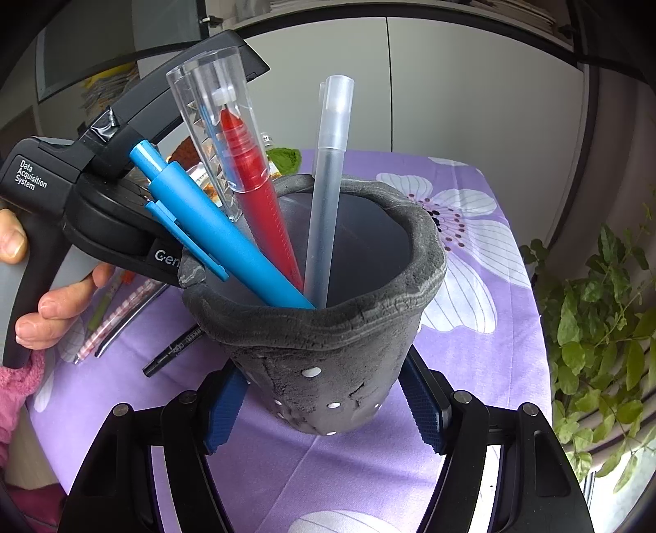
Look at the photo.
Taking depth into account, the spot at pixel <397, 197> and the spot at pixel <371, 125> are 23 inches apart.
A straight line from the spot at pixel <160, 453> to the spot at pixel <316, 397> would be 5 inches long.
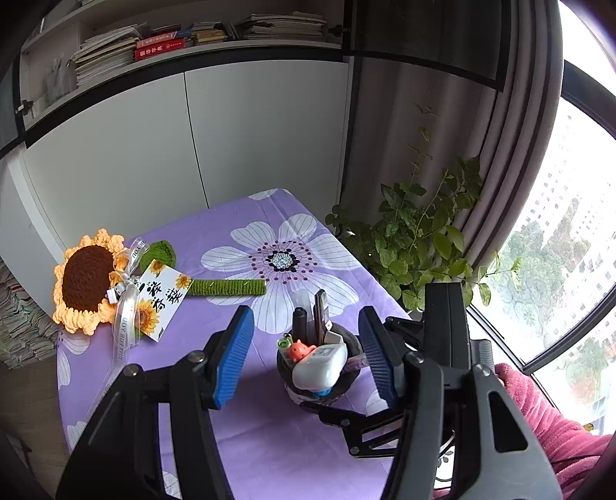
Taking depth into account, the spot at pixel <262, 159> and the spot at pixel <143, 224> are 17 inches apart.
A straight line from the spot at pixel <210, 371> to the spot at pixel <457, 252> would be 30 inches long.
